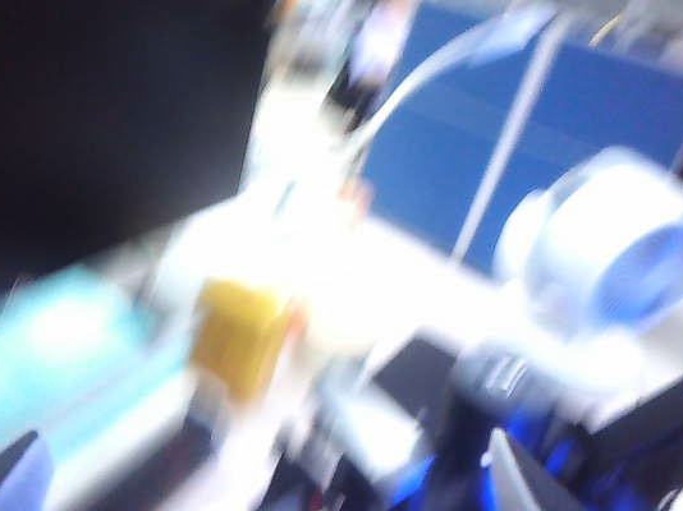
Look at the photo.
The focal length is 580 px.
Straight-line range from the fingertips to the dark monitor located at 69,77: 313 mm.
